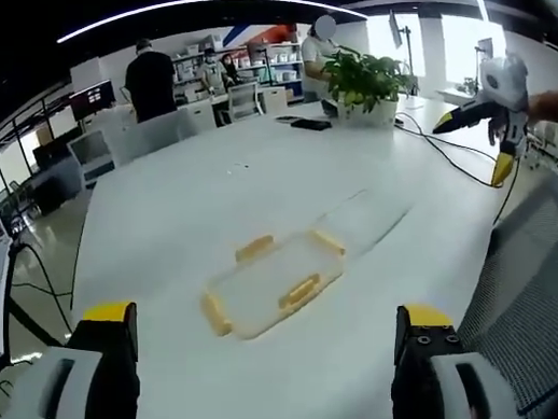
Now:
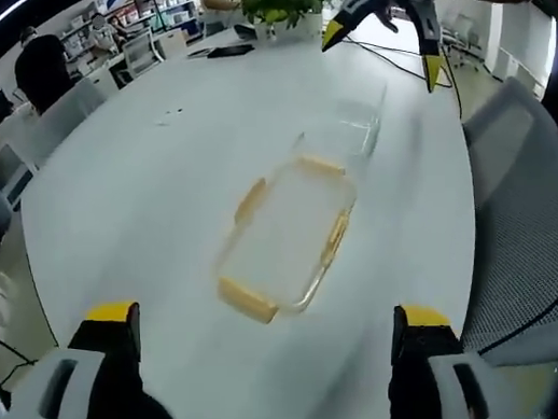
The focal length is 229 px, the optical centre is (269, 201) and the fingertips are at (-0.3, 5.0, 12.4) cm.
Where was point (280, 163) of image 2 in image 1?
[297, 230]
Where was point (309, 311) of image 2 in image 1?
[257, 340]
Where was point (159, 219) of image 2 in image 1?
[190, 241]
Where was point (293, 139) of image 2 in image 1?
[318, 215]
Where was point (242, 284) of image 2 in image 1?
[218, 304]
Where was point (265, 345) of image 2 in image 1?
[213, 351]
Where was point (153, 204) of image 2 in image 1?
[192, 229]
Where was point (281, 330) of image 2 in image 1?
[230, 345]
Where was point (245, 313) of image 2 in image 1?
[210, 324]
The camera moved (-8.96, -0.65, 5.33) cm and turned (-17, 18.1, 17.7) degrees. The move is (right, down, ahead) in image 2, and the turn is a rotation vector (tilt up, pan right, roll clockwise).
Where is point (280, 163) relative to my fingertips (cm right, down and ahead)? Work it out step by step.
Same point in image 1: (297, 230)
Lens distortion: small
Without the rotation = (297, 230) rotated by (17, -18.1, -17.7) degrees = (221, 163)
Shift in x = 221 - 280 = -59 px
Pixels from centre = 221 - 269 = -48 px
Depth = (focal length * move right - pixels from centre * move ahead) / shift = (229 * (-8.96) - (-48) * 5.33) / (-59) = (-2051.84 - (-255.84)) / (-59) = -1796 / (-59) = 30.4 cm
Right of the camera: about 1.5 cm
Down from the camera: about -5.2 cm
From the fingertips = (right, down, depth) - fingertips = (1.5, -5.2, 30.4) - (-0.3, 5.0, 12.4) = (1.8, -10.2, 18.0) cm
Would the fingertips close on that exact spot? no
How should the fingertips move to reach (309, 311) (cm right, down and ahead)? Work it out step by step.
Same point in image 1: (257, 340)
Lens distortion: large, but it has little effect on this depth
Without the rotation = (257, 340) rotated by (17, -18.1, -17.7) degrees = (218, 271)
Shift in x = 218 - 309 = -91 px
Pixels from centre = 218 - 269 = -51 px
Depth = (focal length * move right - pixels from centre * move ahead) / shift = (229 * (-8.96) - (-51) * 5.33) / (-91) = (-2051.84 - (-271.83)) / (-91) = -1780.01 / (-91) = 19.6 cm
Right of the camera: about 3.8 cm
Down from the camera: about 10.4 cm
From the fingertips = (right, down, depth) - fingertips = (3.8, 10.4, 19.6) - (-0.3, 5.0, 12.4) = (4.1, 5.4, 7.2) cm
Would the fingertips close on that exact spot? no
